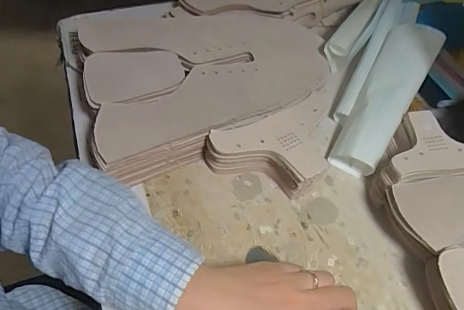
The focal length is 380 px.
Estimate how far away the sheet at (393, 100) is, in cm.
43.1
